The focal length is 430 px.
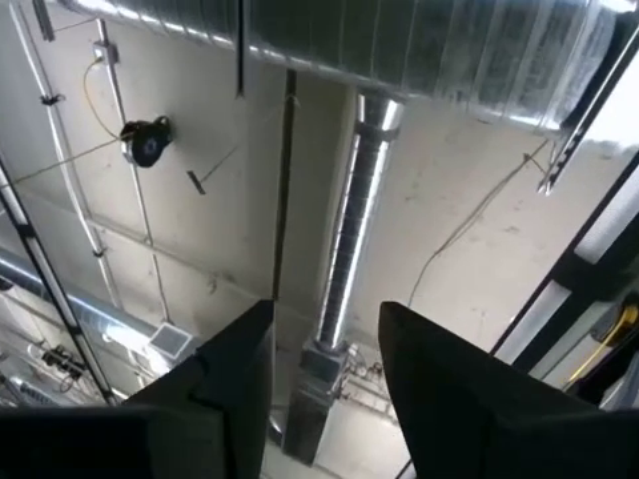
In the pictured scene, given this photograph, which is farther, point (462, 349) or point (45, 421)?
point (462, 349)

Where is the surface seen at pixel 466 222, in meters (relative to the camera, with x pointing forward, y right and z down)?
(1.596, 0.528, -0.060)

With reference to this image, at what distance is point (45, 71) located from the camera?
190.0 cm

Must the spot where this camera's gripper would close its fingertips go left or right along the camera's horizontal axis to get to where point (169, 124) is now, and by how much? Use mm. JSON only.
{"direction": "left", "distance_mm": 666}

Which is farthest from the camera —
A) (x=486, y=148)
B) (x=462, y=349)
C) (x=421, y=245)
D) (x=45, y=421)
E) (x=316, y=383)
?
(x=316, y=383)

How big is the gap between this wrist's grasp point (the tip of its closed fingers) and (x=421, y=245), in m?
1.681

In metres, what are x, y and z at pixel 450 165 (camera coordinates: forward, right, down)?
(1.473, 0.435, -0.247)

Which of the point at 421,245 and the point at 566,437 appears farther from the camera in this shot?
the point at 421,245

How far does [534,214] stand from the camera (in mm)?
1499

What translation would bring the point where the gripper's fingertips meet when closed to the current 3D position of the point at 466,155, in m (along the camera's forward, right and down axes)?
(1.324, 0.472, -0.294)

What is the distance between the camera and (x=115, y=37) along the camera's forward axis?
1659mm

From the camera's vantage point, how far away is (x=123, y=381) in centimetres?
431.6

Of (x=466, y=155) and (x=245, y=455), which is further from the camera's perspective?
(x=466, y=155)

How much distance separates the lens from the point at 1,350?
4547 mm

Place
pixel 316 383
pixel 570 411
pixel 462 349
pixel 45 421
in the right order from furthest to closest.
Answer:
pixel 316 383 → pixel 462 349 → pixel 570 411 → pixel 45 421

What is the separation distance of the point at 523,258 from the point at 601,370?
860mm

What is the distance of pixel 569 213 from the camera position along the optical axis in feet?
4.791

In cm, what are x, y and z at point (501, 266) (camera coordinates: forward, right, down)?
(168.3, 68.7, 10.4)

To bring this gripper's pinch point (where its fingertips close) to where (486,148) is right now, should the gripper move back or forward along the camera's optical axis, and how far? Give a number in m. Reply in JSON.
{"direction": "forward", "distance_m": 1.292}

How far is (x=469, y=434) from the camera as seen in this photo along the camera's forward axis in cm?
6.5

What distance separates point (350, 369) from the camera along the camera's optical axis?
102.68 inches

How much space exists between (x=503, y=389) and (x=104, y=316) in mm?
3994

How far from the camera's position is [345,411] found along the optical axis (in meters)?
2.837

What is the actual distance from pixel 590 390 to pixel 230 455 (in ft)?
3.194

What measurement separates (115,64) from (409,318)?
79.22 inches

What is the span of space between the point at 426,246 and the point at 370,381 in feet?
3.957
